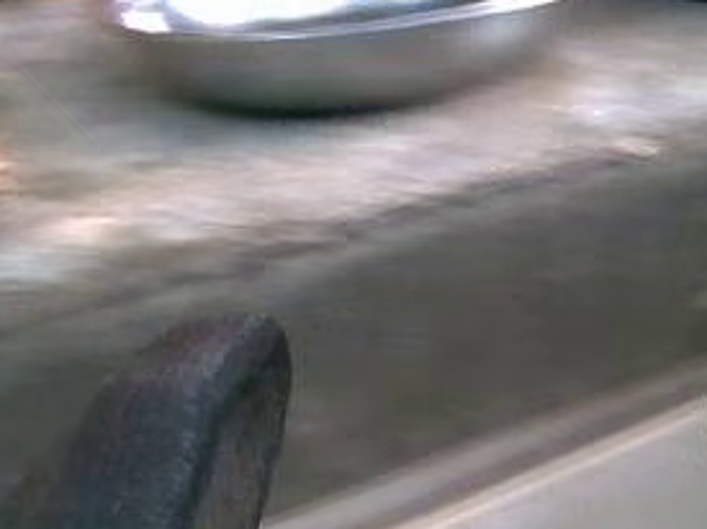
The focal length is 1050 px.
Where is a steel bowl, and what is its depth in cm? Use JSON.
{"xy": [284, 14], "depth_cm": 39.3}
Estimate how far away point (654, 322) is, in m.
0.303
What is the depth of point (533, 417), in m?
0.295
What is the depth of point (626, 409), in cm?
31.2
